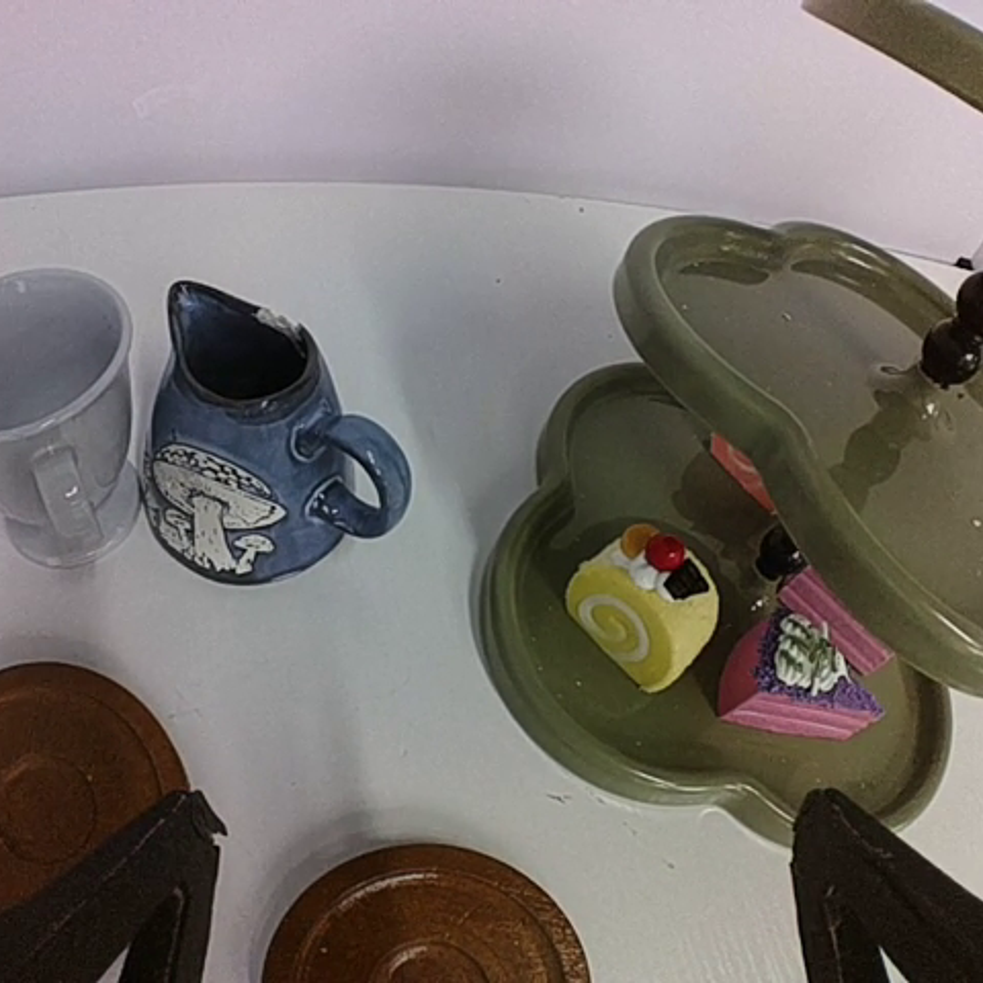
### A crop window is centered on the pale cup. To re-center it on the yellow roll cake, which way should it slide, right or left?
right

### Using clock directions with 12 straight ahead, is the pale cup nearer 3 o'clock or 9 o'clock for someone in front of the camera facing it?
3 o'clock

